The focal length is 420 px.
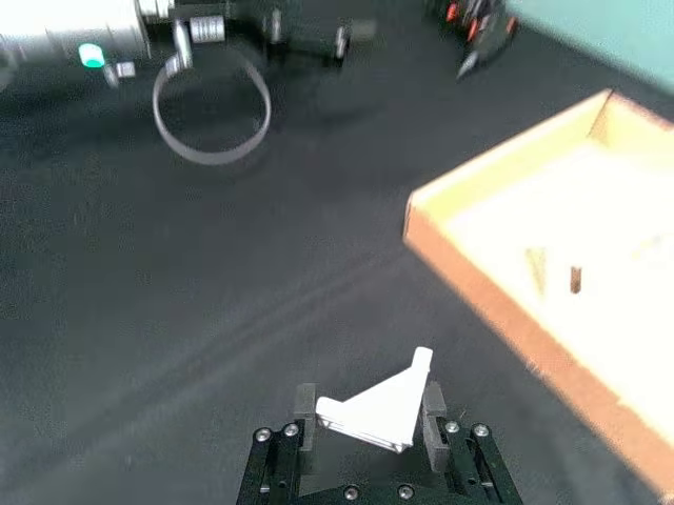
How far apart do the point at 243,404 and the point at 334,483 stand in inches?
2.47

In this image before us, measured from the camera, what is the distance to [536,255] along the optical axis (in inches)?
10.97

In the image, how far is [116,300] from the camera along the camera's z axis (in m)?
0.266

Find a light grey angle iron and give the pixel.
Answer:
(381, 405)

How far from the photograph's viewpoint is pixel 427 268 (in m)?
0.276

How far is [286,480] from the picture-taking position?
11.6 cm

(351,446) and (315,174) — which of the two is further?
(315,174)

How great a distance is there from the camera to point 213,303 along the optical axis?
0.264 m

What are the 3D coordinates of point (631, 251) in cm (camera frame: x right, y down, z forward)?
(20.1, -0.1, 28.0)

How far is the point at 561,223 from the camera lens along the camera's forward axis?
0.296 meters

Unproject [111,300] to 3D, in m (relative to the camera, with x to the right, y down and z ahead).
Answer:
(-0.145, 0.030, 0.266)

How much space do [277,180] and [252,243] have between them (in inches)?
2.52

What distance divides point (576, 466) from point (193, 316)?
0.741ft

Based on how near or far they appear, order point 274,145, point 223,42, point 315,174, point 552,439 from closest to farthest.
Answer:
1. point 552,439
2. point 223,42
3. point 315,174
4. point 274,145

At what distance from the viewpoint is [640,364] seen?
232mm

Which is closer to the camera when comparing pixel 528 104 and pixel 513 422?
pixel 513 422

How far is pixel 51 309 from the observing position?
262mm

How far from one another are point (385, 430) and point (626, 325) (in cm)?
18.7

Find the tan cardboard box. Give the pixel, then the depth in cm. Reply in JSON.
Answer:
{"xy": [496, 284], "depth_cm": 22.6}
